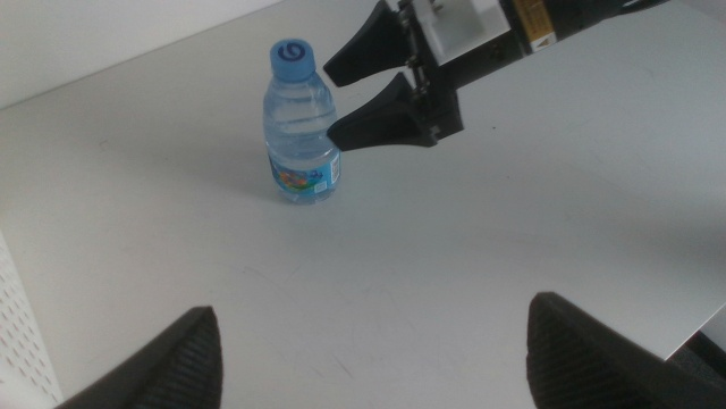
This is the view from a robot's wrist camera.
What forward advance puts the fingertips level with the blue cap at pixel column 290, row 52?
290mm
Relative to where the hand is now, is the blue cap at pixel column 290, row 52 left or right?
left
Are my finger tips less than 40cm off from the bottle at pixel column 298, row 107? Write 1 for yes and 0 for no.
1
